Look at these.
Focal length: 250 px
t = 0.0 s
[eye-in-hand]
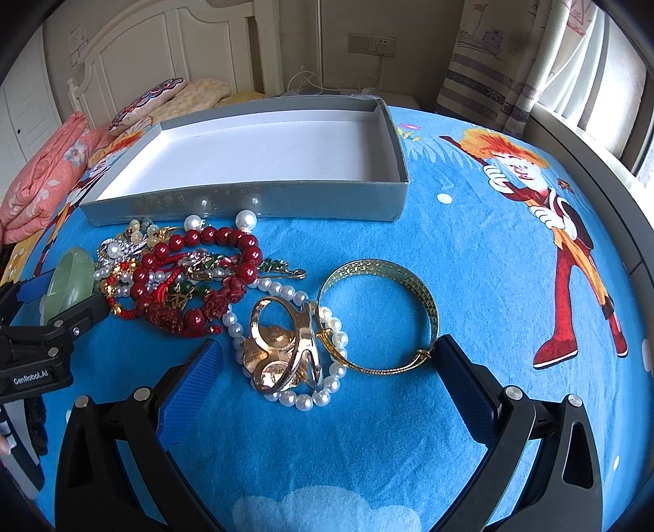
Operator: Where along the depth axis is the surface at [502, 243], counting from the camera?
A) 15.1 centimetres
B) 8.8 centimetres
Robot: A) 15.1 centimetres
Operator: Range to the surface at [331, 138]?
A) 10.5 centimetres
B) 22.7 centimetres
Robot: B) 22.7 centimetres
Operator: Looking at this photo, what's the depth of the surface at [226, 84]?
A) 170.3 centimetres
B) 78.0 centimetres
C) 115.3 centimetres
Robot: B) 78.0 centimetres
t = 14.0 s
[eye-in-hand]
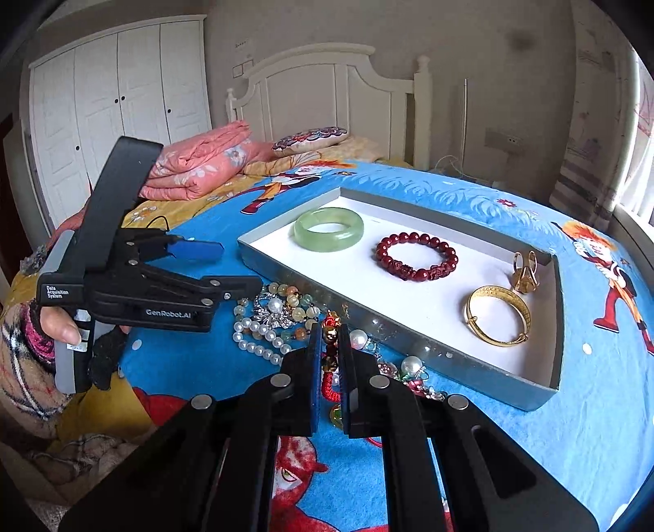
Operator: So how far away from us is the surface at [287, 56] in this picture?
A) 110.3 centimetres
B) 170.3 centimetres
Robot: A) 110.3 centimetres
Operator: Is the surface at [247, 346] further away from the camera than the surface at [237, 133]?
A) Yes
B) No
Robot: B) No
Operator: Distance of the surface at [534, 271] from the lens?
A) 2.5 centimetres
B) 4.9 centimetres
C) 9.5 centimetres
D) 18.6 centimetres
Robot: D) 18.6 centimetres
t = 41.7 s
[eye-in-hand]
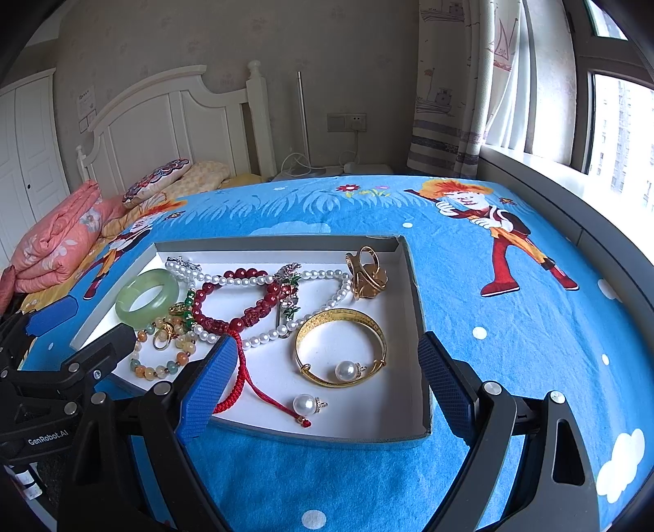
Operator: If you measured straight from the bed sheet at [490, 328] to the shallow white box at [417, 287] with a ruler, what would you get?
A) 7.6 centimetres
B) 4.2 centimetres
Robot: A) 7.6 centimetres
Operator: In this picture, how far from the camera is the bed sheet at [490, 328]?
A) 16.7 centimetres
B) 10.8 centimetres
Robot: A) 16.7 centimetres
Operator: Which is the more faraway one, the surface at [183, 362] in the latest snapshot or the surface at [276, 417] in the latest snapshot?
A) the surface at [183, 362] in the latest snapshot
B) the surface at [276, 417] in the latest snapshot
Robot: A) the surface at [183, 362] in the latest snapshot
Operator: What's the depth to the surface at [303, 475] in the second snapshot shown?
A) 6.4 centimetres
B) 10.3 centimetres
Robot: B) 10.3 centimetres
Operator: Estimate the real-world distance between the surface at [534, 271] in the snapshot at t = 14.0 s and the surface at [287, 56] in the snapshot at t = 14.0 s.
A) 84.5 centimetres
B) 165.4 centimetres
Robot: B) 165.4 centimetres
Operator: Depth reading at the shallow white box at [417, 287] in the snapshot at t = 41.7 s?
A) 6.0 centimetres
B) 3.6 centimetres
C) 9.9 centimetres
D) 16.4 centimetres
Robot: D) 16.4 centimetres
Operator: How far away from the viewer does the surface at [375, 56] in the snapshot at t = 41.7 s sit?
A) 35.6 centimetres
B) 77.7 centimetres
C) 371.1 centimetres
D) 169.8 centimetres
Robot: B) 77.7 centimetres
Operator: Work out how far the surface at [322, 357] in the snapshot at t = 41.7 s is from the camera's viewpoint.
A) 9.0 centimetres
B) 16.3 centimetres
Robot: B) 16.3 centimetres
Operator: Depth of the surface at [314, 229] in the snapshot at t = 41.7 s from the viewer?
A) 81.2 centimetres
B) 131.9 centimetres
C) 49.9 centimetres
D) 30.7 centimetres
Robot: D) 30.7 centimetres
